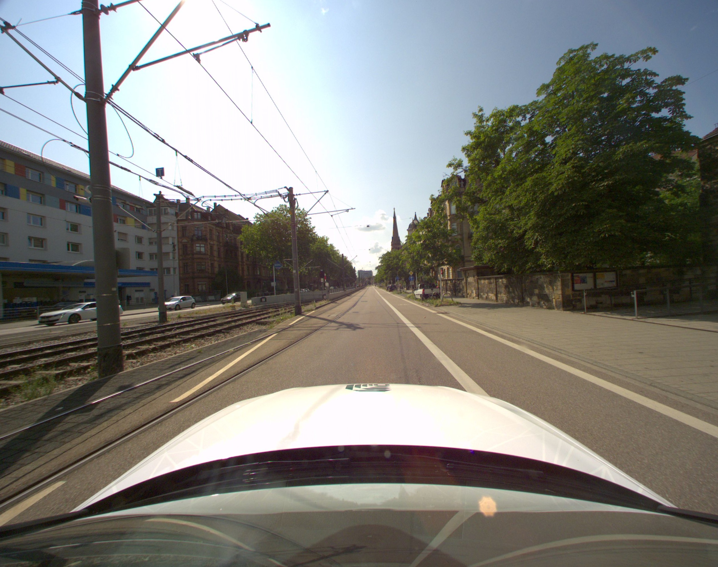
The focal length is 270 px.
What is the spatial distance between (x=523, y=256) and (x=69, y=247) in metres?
54.6

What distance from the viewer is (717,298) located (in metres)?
11.4

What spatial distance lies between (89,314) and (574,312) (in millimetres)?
29591

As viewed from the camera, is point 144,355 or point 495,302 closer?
point 144,355

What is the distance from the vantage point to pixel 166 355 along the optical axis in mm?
7070

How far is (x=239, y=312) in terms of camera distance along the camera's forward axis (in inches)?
857

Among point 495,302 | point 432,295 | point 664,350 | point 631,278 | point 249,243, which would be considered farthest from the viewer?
point 249,243

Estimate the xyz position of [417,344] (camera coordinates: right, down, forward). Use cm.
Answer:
(134, 155, 669)

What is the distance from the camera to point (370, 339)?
7.52m

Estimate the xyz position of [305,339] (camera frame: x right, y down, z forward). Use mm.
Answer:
(-1671, 1617, 7701)

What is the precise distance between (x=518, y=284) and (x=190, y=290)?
55.1 m

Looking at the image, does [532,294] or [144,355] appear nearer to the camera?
[144,355]

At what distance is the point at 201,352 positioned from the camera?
662 centimetres

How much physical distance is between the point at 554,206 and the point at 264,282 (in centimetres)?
7273

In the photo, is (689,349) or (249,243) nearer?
(689,349)

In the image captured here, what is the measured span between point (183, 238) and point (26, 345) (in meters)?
47.5

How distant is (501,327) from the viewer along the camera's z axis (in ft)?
29.1

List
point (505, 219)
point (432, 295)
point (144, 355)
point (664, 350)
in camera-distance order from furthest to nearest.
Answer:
1. point (432, 295)
2. point (505, 219)
3. point (144, 355)
4. point (664, 350)

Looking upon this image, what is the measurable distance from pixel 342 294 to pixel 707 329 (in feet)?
118

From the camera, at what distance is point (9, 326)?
19133 millimetres

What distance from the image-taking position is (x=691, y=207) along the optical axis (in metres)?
11.2

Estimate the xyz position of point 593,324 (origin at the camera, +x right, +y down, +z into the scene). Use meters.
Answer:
(6.99, 1.29, 8.18)

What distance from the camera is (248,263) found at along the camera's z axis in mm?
71436
